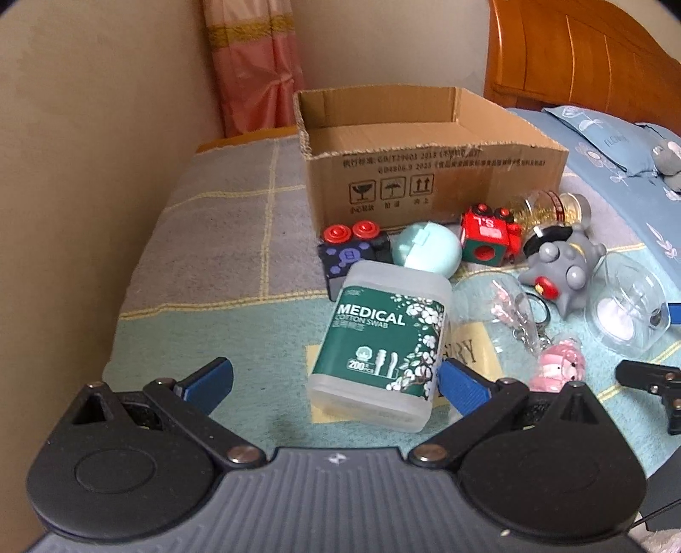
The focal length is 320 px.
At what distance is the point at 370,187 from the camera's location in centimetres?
22.4

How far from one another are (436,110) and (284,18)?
0.507 meters

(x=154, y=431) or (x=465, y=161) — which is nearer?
(x=154, y=431)

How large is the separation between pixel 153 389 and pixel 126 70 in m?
0.456

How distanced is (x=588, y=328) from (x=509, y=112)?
26.0 centimetres

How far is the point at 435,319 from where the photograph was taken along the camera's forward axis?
0.157m

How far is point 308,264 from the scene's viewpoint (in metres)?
0.245

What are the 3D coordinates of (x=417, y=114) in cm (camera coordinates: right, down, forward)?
(12.0, -25.4, 41.2)

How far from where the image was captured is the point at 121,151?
1.018 feet

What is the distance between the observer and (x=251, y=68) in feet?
2.093

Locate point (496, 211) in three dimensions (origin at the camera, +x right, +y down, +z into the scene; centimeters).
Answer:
(13.4, -6.2, 23.7)

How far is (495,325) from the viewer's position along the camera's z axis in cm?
19.9

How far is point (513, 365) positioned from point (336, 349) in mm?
120

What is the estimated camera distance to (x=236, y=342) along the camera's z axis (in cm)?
20.3

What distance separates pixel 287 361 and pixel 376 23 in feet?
3.762

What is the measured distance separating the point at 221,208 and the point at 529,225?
0.291 meters

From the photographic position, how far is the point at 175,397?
0.079 metres

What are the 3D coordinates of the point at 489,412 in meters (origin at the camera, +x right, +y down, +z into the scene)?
(0.042, 0.035, 0.074)

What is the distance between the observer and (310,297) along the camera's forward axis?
0.737ft

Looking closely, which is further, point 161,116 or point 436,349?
point 161,116

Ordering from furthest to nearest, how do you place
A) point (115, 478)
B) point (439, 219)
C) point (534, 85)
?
point (534, 85)
point (439, 219)
point (115, 478)

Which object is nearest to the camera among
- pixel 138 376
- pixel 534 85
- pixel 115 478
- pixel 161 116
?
pixel 115 478

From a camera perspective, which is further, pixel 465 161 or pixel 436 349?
pixel 465 161
